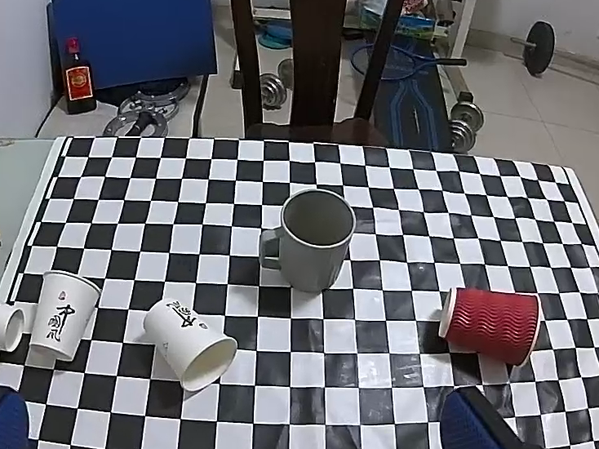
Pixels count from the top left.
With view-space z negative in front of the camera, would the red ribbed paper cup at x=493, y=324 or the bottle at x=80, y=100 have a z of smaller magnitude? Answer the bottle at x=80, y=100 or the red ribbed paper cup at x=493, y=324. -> the red ribbed paper cup
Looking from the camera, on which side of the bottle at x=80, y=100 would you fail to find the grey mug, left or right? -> left
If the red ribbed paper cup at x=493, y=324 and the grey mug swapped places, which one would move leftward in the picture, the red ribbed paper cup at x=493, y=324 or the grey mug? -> the red ribbed paper cup
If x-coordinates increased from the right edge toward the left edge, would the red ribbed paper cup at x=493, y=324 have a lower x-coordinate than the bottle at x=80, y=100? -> yes
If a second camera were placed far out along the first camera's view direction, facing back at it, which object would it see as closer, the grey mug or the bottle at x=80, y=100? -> the bottle
